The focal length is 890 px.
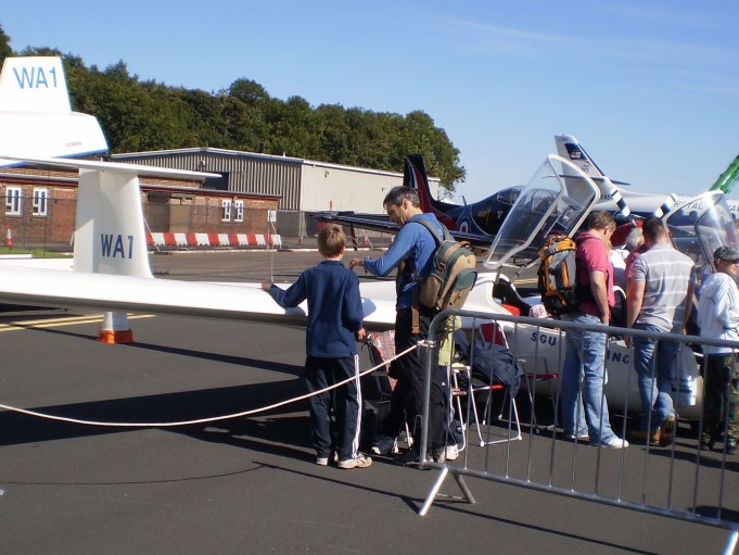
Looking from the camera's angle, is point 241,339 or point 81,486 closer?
point 81,486

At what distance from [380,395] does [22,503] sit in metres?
3.28

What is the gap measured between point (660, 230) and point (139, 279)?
421cm

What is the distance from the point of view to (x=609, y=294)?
24.7 feet

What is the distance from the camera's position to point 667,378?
710 cm

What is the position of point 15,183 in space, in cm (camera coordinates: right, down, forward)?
(-1289, -343, 3274)

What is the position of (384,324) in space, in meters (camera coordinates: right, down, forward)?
(0.13, 0.40, 7.47)

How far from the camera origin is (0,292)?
5504 mm

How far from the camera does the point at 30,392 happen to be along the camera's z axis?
8.47 metres

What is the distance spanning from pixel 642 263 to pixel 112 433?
14.7 ft

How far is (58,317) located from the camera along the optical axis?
14628 millimetres

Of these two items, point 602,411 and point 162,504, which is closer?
point 162,504

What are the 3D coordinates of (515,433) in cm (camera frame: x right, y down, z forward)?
(125, 133, 748)

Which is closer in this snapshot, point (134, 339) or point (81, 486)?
point (81, 486)

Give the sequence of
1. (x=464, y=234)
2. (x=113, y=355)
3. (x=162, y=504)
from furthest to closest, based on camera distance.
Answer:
(x=464, y=234), (x=113, y=355), (x=162, y=504)

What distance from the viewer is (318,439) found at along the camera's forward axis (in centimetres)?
637

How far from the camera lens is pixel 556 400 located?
541cm

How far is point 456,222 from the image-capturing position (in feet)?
91.9

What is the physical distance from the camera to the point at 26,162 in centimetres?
1251

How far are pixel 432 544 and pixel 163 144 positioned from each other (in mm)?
69500

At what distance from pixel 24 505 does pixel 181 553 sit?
50.8 inches

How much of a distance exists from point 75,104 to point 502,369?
6765 centimetres

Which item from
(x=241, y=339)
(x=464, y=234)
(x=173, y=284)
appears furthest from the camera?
(x=464, y=234)
